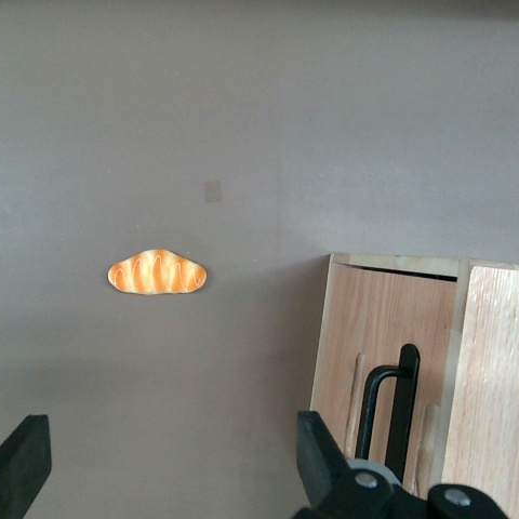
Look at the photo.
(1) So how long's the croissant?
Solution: 13.5 cm
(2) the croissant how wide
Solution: 6.1 cm
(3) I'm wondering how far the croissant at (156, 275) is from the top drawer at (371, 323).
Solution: 27.9 cm
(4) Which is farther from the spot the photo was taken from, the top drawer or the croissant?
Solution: the croissant
